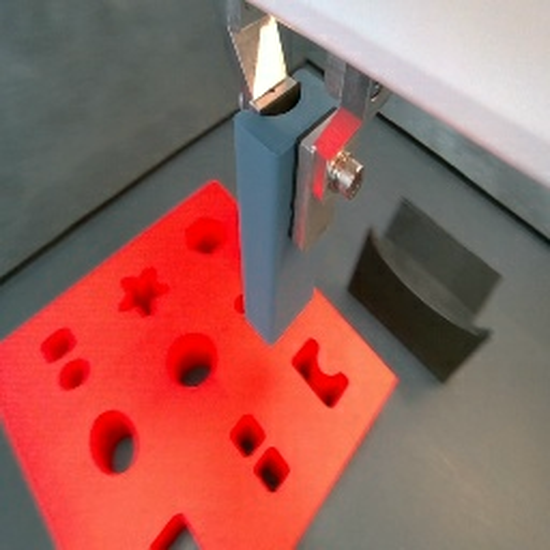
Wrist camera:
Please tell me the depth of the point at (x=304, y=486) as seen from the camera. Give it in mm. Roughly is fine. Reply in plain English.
Maybe 229 millimeters.
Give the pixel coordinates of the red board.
(x=129, y=409)
